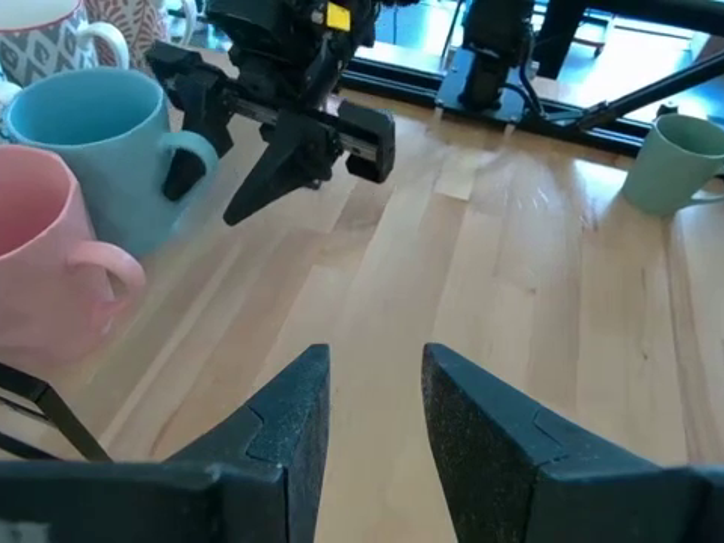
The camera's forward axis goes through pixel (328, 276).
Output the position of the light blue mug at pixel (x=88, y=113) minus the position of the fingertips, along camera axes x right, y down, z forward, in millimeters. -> (-162, -122, 196)
